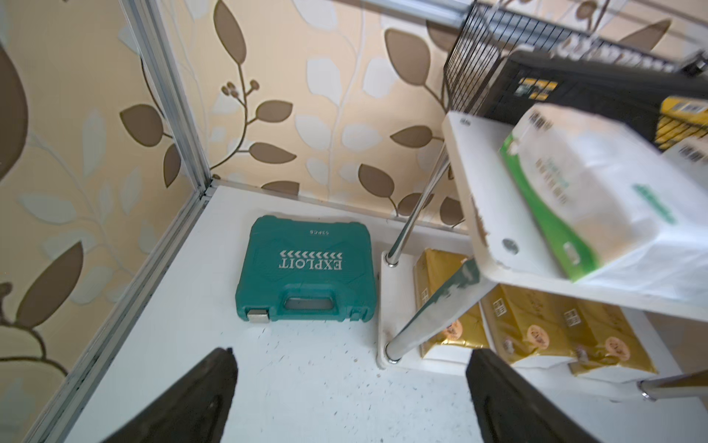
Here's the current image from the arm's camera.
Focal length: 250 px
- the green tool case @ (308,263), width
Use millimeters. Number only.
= 237
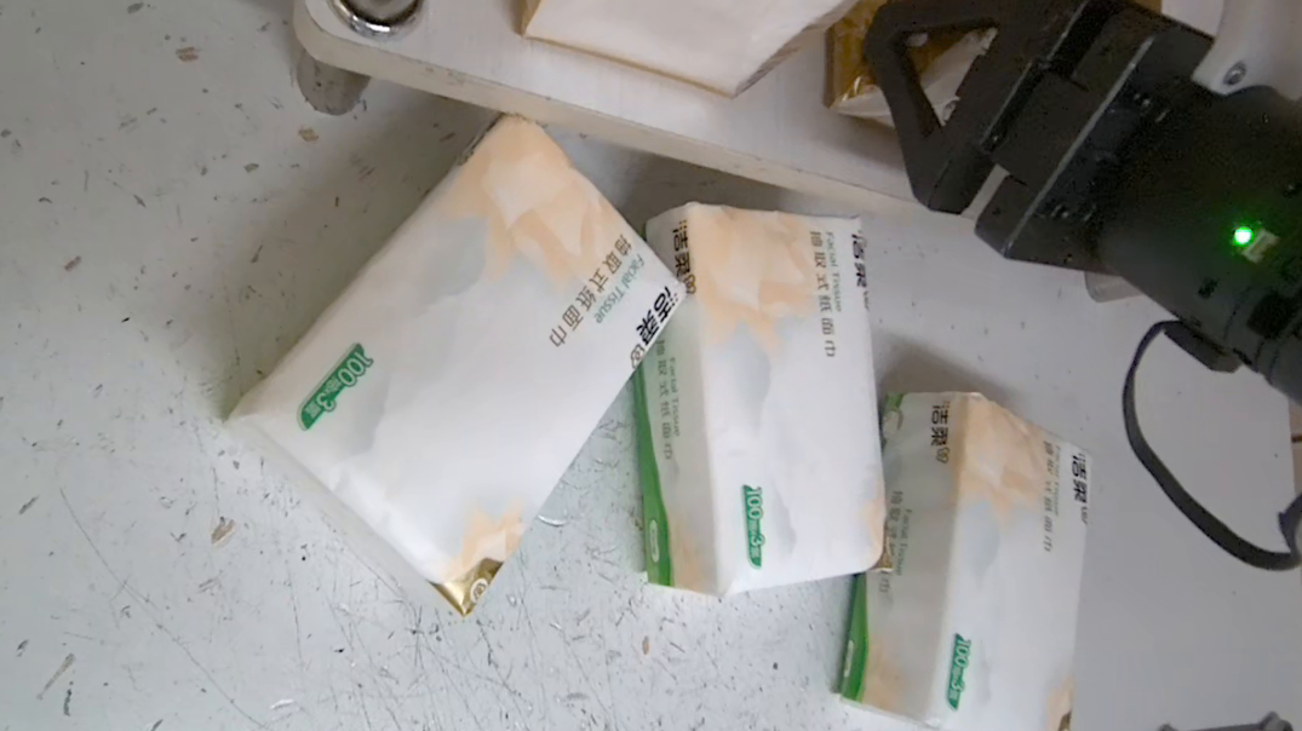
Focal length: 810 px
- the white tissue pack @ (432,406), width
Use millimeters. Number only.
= 85
